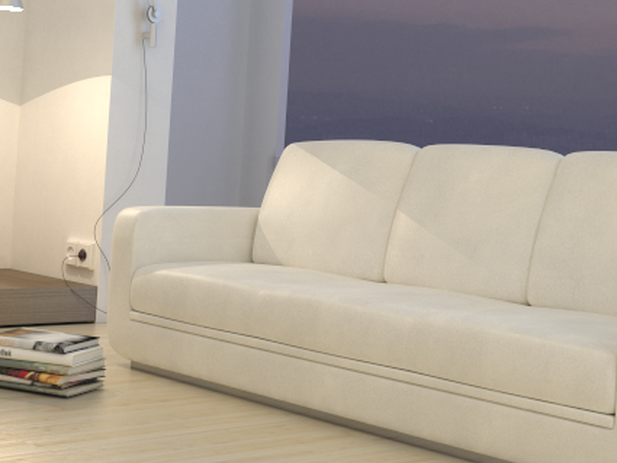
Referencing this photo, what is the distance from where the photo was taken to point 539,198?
4131 millimetres

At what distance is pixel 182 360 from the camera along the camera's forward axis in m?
4.33

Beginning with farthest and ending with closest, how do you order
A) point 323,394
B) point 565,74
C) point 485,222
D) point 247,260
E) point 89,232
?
point 565,74, point 89,232, point 247,260, point 485,222, point 323,394

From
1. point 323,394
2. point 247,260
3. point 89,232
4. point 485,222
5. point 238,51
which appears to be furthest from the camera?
point 238,51

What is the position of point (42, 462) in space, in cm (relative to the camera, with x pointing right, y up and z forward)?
(-65, -56, 315)

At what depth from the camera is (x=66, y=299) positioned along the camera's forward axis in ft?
18.0

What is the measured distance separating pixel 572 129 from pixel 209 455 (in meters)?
8.85

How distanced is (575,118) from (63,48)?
685 centimetres

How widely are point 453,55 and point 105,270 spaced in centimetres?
674

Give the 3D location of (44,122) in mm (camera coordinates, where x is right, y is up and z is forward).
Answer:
(-1230, 504, 5907)

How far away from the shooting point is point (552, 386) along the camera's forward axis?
333 centimetres

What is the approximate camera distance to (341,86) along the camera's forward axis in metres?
11.8

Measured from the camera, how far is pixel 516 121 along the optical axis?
462 inches

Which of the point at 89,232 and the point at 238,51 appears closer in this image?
the point at 89,232

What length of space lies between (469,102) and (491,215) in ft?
25.2

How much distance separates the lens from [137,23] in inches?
222

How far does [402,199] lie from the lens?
448 centimetres

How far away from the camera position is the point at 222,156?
339 inches

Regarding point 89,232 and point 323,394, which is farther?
point 89,232

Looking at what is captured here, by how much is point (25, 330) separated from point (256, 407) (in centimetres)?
81

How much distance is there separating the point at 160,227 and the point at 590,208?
152cm

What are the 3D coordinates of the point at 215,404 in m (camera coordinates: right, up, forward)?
(-0.29, -0.53, 4.04)

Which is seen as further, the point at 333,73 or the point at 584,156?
the point at 333,73
